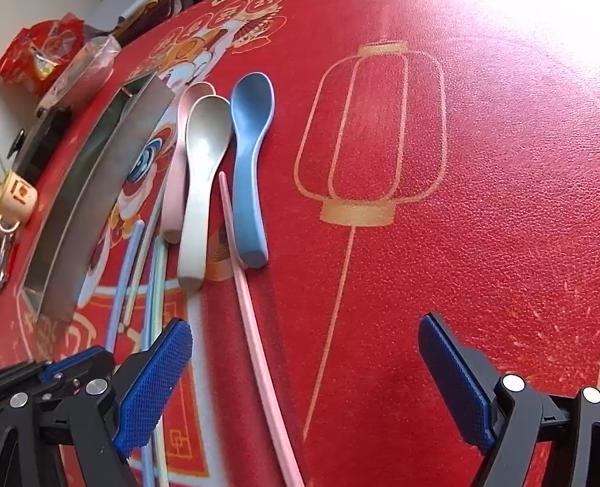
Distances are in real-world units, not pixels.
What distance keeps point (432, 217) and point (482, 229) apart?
25 millimetres

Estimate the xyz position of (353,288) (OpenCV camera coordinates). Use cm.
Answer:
(2.5, 2.1, 14.3)

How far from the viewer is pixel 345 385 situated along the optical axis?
5.00 inches

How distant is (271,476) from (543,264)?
161 mm

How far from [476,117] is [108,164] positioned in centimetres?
30.0

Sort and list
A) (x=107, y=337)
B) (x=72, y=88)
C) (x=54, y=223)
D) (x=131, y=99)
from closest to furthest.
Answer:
(x=107, y=337)
(x=54, y=223)
(x=131, y=99)
(x=72, y=88)

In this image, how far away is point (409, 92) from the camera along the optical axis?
0.560 feet

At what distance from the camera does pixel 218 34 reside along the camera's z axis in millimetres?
330

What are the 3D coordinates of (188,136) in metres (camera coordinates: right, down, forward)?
(-0.081, -0.078, 0.207)

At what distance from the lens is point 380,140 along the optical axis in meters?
0.167

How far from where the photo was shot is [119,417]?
0.204ft

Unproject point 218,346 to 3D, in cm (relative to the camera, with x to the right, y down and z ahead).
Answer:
(-4.5, 5.7, 16.1)

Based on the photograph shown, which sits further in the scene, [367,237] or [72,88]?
[72,88]

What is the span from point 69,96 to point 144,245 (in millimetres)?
511

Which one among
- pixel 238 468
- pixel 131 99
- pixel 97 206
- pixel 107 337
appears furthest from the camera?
pixel 131 99

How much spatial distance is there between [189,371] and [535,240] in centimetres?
19.4

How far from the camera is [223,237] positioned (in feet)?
0.617

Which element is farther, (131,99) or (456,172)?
(131,99)

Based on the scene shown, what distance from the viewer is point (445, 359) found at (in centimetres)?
8.7

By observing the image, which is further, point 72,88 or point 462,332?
point 72,88

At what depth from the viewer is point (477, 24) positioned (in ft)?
0.553

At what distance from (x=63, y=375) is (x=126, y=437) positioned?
14.5 centimetres

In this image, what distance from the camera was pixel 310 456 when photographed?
119 mm
